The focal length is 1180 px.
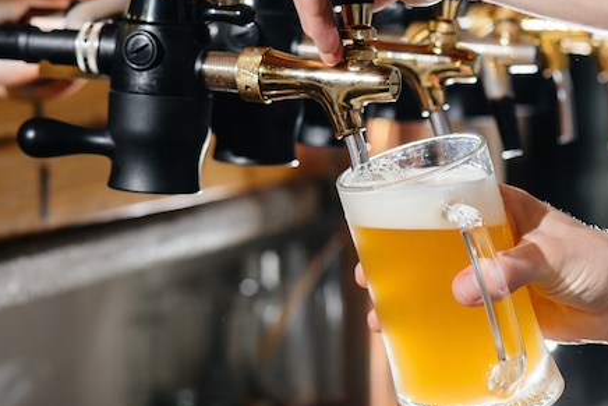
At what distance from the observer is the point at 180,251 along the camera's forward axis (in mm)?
1887

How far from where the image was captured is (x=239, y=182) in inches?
77.7

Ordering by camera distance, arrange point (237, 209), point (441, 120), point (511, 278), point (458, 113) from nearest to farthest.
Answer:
point (511, 278) → point (441, 120) → point (458, 113) → point (237, 209)

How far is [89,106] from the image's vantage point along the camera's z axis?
162cm

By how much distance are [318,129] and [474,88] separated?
0.27m

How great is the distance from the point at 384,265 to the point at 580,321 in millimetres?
263

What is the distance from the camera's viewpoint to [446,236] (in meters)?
0.87

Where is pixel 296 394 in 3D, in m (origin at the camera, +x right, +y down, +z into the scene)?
(-0.01, 0.32, 2.01)

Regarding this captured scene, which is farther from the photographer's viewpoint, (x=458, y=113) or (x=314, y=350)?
(x=314, y=350)

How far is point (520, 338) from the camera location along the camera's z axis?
0.90 meters

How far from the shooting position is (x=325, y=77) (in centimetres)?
88

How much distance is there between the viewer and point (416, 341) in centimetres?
92

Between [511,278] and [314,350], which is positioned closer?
[511,278]

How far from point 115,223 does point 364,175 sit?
904 mm

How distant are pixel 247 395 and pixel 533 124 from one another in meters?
1.15

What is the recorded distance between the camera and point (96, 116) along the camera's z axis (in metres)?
1.64

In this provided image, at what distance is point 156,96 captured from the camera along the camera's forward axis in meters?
0.90

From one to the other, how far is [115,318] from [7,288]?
66 centimetres

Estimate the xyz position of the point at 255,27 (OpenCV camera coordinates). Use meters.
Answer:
(-0.04, -0.15, 1.04)

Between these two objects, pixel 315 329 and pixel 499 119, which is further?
pixel 315 329

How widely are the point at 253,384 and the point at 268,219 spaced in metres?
0.29

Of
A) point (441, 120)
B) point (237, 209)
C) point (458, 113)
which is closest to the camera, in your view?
point (441, 120)

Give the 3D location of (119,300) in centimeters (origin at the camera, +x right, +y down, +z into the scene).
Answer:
(-33, 17, 212)
